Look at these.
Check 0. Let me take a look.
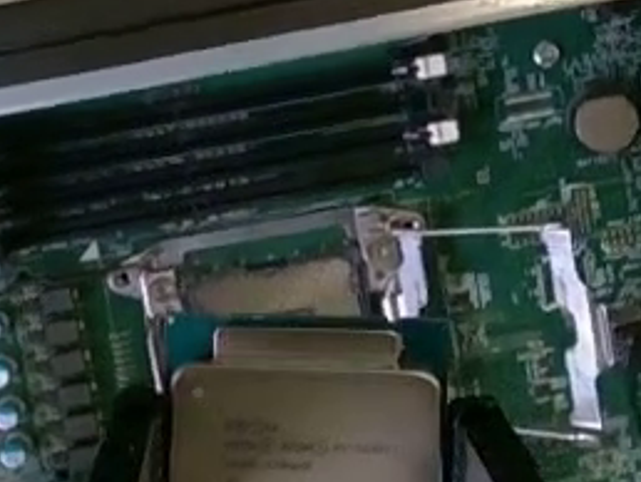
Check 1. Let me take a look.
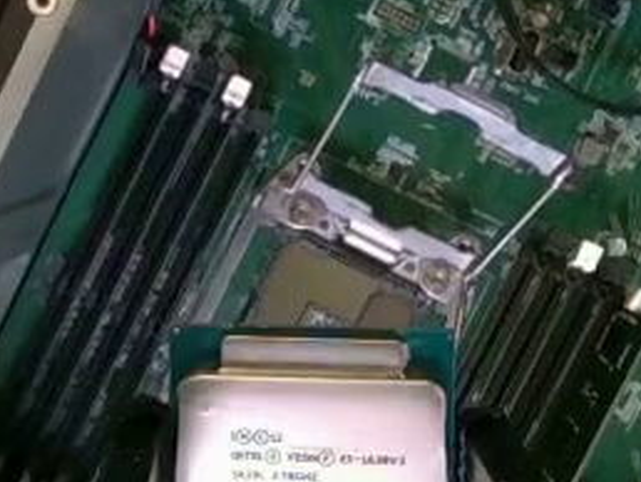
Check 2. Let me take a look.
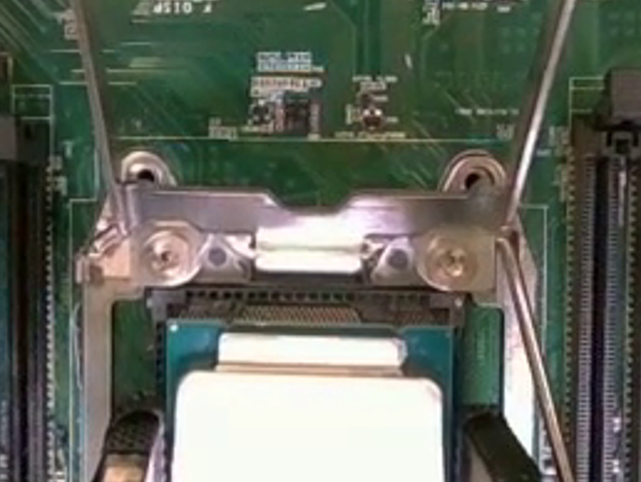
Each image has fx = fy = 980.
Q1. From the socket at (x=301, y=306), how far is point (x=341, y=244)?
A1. around 0.5 in

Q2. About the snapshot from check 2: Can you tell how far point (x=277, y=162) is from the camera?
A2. around 6.5 in

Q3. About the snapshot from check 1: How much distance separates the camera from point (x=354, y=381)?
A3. around 5.7 in

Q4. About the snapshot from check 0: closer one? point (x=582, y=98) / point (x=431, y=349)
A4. point (x=431, y=349)

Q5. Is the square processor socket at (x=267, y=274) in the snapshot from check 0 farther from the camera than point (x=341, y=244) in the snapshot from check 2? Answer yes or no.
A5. yes

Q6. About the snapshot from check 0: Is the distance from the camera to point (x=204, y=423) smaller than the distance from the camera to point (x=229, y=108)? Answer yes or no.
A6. yes

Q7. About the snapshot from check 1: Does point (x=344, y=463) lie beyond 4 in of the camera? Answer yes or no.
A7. yes

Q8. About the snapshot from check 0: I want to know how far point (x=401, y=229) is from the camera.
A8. around 12.1 in

